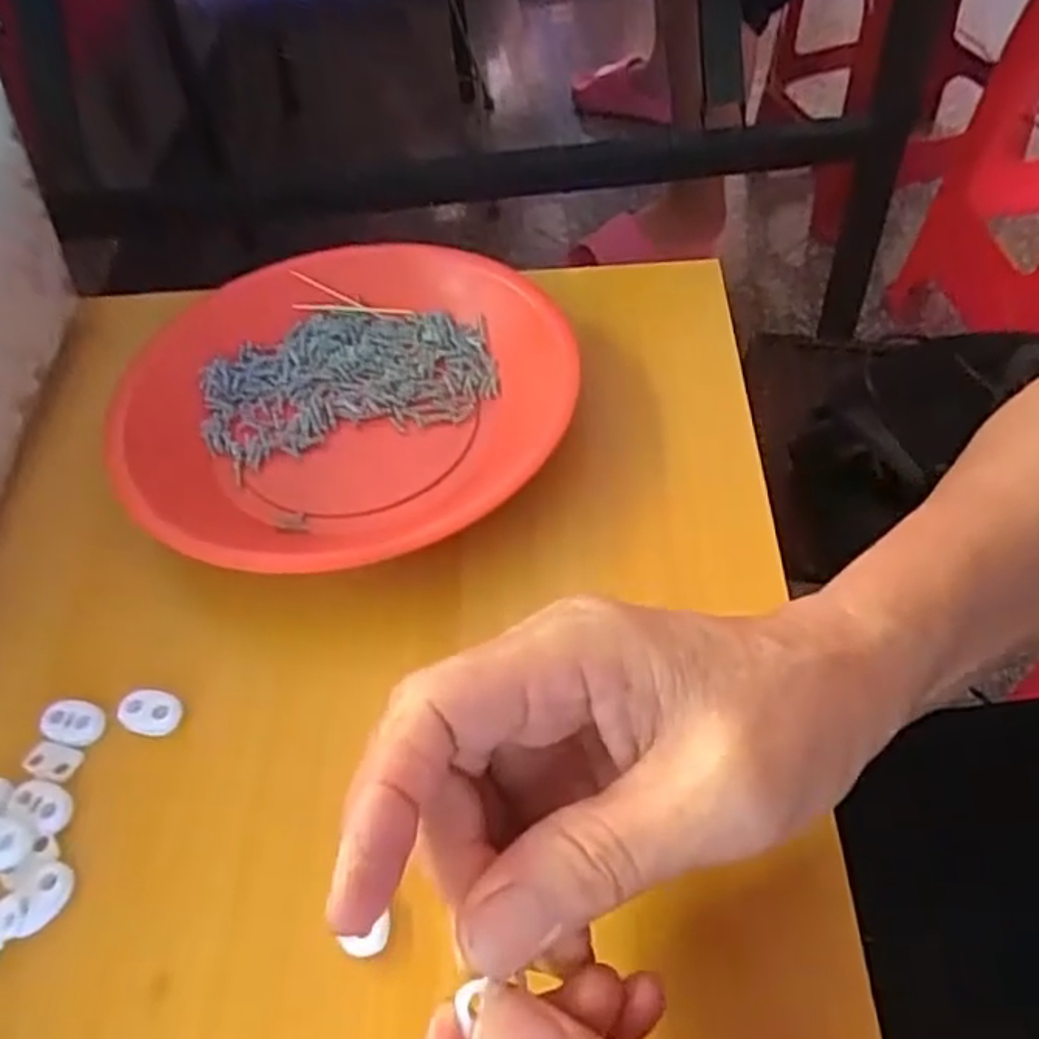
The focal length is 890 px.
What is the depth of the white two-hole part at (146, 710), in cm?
30.6
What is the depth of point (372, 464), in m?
0.370
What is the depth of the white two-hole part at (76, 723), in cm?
30.5
